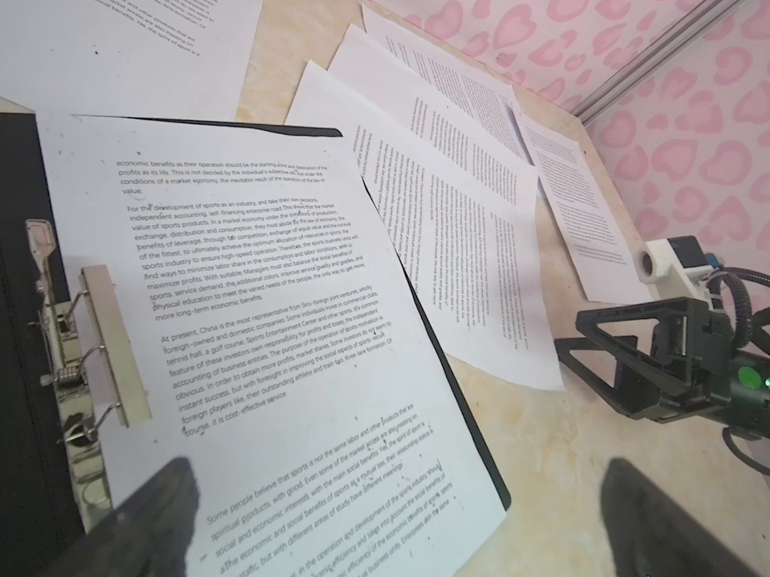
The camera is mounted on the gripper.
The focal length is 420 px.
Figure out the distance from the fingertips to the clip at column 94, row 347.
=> about 14.8 centimetres
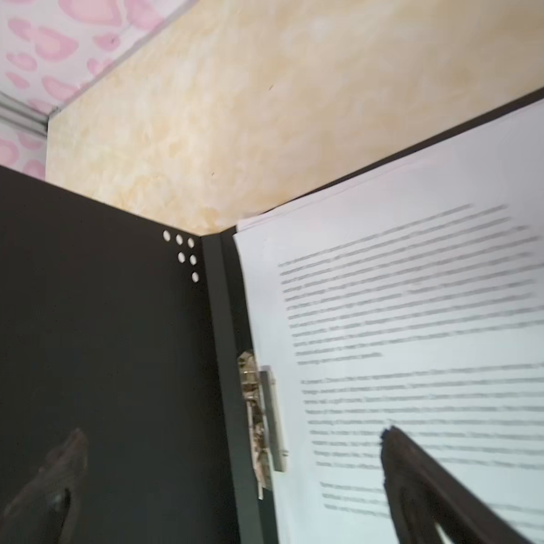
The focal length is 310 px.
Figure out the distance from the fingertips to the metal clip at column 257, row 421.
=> about 16.5 centimetres
